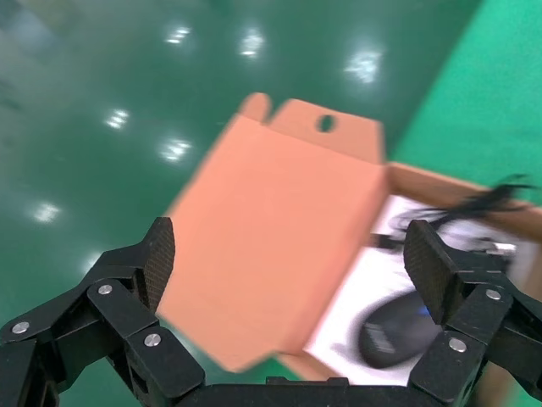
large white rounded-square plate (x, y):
no large white rounded-square plate in view
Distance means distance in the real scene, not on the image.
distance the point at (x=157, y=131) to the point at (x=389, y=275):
19.7 inches
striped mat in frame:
no
